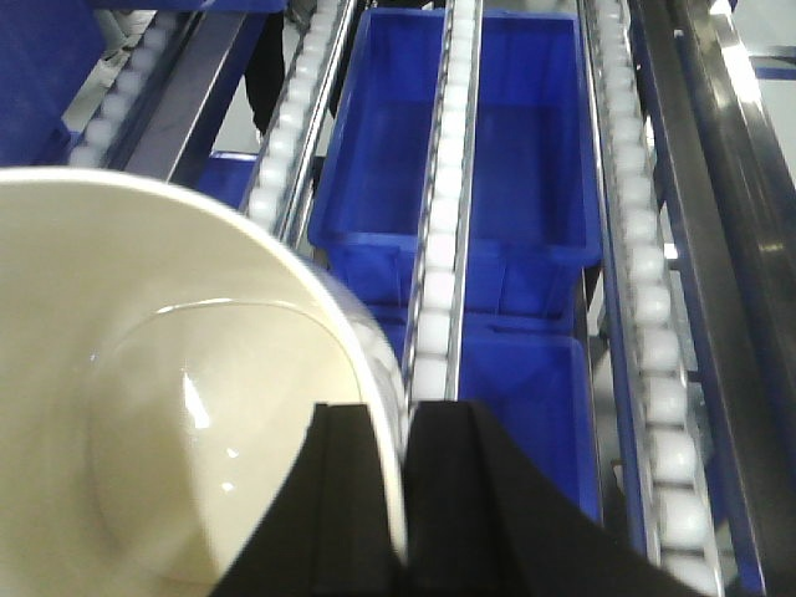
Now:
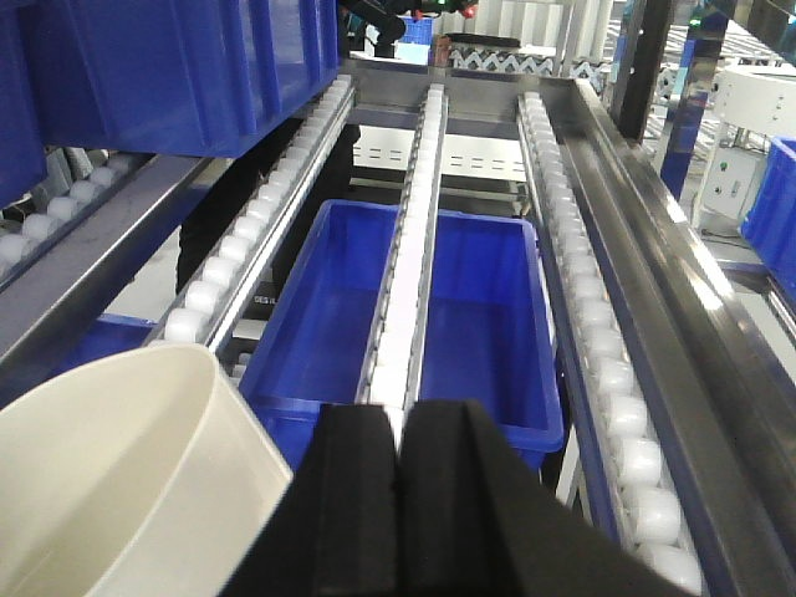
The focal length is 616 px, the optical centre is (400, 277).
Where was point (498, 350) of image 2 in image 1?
[545, 157]
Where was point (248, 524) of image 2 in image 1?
hidden
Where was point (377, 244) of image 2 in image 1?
[422, 55]
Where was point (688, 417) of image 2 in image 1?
[706, 263]
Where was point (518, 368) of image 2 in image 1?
[564, 178]
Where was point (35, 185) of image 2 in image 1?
[98, 60]
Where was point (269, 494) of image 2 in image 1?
hidden
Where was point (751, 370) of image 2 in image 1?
[767, 224]
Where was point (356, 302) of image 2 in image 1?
[404, 117]
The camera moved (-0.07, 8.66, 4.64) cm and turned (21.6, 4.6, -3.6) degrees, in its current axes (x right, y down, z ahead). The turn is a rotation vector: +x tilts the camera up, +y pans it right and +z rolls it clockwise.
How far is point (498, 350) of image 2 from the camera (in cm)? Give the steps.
Same point in image 1: (545, 157)
Lens distortion: small
Corrected for the turn = (545, 157) rotated by (-21.6, -4.6, 3.6) degrees = (493, 400)
Parallax in y = 400 - 350 = 50 px
Pixels from centre = 400 - 277 = 123 px
Depth = (focal length * move down - pixels from centre * move ahead) / parallax = (616 * 8.66 - 123 * 4.64) / 50 = (5334.56 - 570.72) / 50 = 4763.84 / 50 = 95.3 cm
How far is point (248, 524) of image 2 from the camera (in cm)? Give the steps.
Same point in image 1: hidden, so can't triangulate
Depth ≈ 20.3 cm
